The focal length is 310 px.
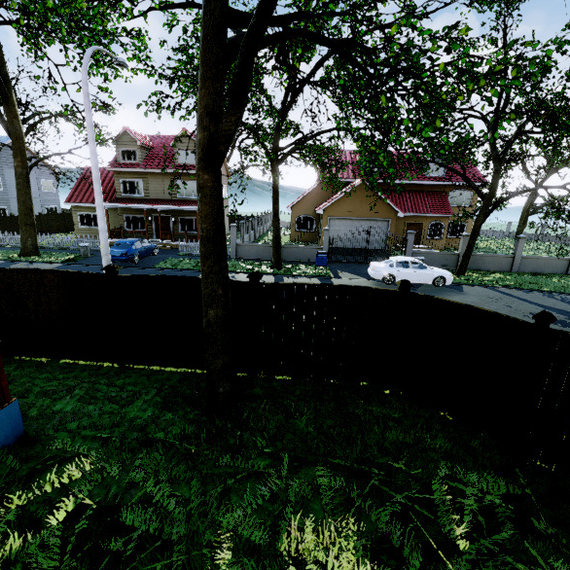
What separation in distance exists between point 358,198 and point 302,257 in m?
7.45

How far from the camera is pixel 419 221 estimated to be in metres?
29.7

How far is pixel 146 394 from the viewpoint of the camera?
6.70 meters

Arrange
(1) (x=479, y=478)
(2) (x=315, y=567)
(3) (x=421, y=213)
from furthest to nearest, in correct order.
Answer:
(3) (x=421, y=213) → (1) (x=479, y=478) → (2) (x=315, y=567)

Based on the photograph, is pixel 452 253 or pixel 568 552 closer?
pixel 568 552

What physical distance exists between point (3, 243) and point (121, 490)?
94.6 ft

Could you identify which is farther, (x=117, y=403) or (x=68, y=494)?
(x=117, y=403)

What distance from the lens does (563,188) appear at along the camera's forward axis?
61.4 feet

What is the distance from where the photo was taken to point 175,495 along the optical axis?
439 centimetres

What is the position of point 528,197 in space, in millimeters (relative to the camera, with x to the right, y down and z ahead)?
(30822, -11018, 40501)

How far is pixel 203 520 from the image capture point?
4348 mm

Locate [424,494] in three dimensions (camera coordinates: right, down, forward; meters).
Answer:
(2.13, 3.21, 4.75)

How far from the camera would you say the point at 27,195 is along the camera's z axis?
20.1m

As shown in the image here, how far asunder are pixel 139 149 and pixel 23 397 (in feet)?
81.4

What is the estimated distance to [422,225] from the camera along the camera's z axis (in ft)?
97.9

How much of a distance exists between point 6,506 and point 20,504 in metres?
0.33

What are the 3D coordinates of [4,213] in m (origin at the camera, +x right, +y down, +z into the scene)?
(-29.13, -7.42, 31.71)

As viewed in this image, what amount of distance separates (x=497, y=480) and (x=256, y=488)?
371 cm

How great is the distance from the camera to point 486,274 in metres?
20.5

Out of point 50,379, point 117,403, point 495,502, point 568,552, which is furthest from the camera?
point 50,379

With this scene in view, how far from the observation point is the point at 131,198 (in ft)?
87.5

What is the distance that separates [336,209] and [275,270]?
32.0 ft

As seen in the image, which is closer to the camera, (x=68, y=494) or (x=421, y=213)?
(x=68, y=494)
